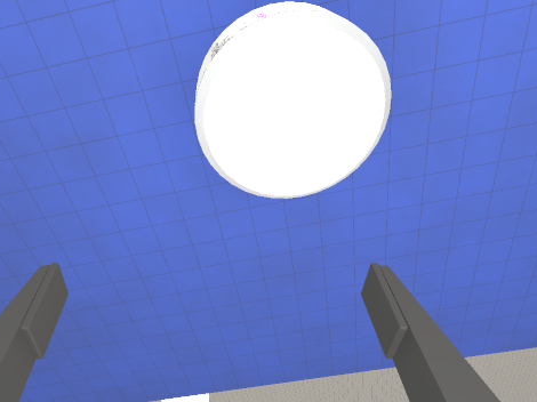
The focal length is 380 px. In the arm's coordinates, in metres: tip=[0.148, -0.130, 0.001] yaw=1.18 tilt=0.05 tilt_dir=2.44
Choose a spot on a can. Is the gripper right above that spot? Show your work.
Can: pixel (290, 101)
Spot straight below the gripper: (212, 146)
Gap right in the picture ≈ 0.032 m
Gap up in the picture ≈ 0.037 m
Picture right, in the arm's axes = (cos(yaw), sin(yaw)) = (cos(1.18), sin(1.18)) = (0.381, 0.925)
Picture up, in the arm's axes = (-sin(yaw), cos(yaw)) = (-0.925, 0.381)
Move = gap right · picture right + gap up · picture up = 0.032 · (0.381, 0.925) + 0.037 · (-0.925, 0.381) = (-0.022, 0.044) m
Goal = tip + move = (0.148, -0.130) + (-0.022, 0.044) = (0.126, -0.086) m
Distance to move = √((-0.022)² + 0.044²) = 0.049 m
Lined up (within 0.02 m)? 0.049 ≥ 0.02, so no
